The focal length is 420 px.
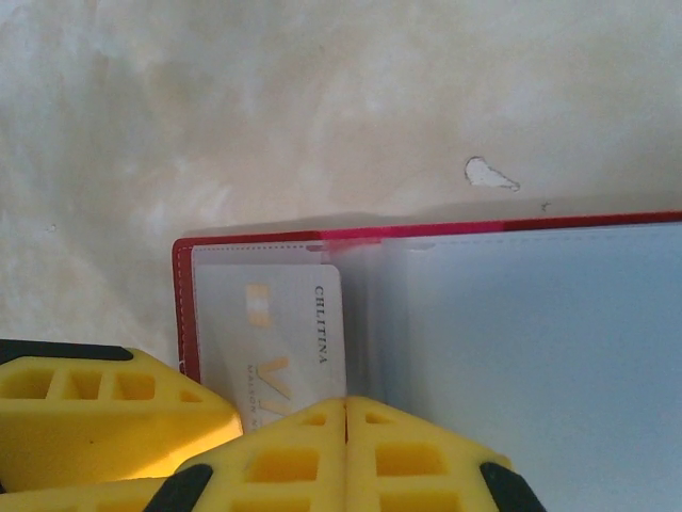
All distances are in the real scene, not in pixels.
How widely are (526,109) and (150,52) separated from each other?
0.405ft

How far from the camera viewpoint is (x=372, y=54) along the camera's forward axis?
101 mm

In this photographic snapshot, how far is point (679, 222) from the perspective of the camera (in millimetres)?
72

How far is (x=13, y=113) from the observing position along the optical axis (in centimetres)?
19.0

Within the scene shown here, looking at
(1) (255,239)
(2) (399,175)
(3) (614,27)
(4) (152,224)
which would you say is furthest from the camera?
(4) (152,224)

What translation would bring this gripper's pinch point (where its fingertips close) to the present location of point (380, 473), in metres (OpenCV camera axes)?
(0.006, 0.001, -0.022)

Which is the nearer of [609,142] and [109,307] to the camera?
[609,142]

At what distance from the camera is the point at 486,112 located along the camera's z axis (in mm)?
88

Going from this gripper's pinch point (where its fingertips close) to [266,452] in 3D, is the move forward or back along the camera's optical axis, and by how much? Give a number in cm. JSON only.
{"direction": "back", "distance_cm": 2.3}

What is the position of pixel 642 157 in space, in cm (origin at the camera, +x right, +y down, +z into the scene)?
(5.5, -1.9, 7.5)

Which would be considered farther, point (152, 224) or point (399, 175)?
point (152, 224)

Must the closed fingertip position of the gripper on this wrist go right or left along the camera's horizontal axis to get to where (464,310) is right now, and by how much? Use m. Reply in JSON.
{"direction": "right", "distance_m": 0.025}

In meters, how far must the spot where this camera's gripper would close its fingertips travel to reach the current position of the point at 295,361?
0.02

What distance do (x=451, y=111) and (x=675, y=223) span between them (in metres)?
0.05

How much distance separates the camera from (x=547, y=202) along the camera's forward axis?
84mm

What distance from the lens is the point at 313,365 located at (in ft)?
0.33

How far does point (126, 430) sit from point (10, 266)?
0.15 meters

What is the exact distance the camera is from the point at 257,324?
110 mm

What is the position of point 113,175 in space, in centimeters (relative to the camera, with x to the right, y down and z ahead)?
(-8.5, -3.2, 15.5)

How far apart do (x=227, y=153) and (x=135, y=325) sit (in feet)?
0.25

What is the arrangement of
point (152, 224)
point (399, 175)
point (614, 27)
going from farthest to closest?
point (152, 224), point (399, 175), point (614, 27)

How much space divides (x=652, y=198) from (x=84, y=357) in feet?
0.45

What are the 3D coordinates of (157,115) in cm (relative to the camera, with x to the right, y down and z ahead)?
(-6.2, -4.9, 14.1)

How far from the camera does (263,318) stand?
4.27 inches

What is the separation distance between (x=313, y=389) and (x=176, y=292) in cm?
6.5

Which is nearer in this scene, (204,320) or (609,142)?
(609,142)

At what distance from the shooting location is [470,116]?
9.0cm
